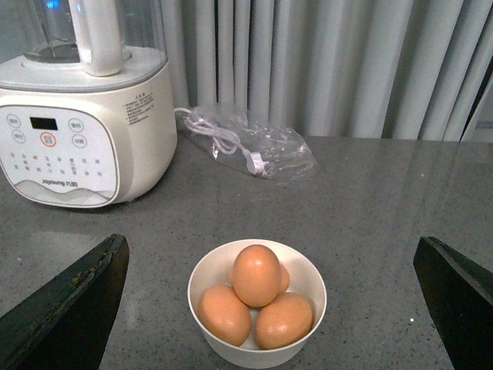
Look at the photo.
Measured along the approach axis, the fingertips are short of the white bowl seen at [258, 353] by 8.0 cm.
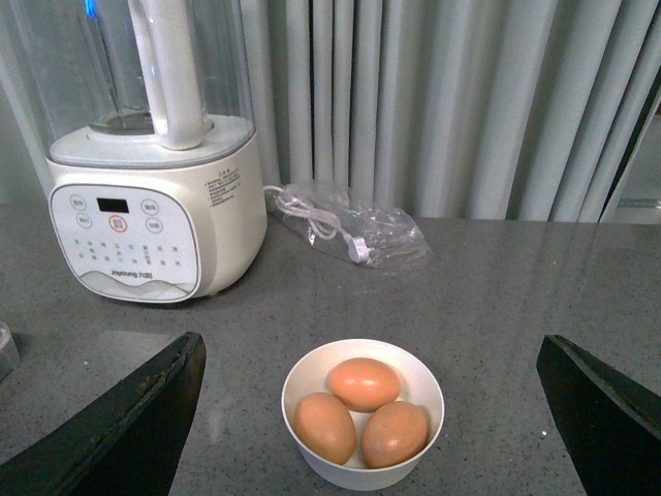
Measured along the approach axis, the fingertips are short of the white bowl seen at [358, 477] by 8.2 cm.
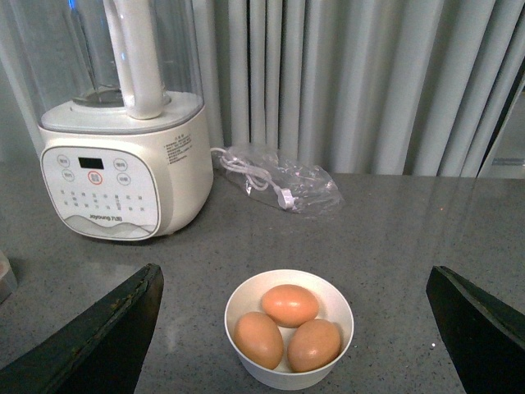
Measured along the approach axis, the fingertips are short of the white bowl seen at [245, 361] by 9.3 cm.
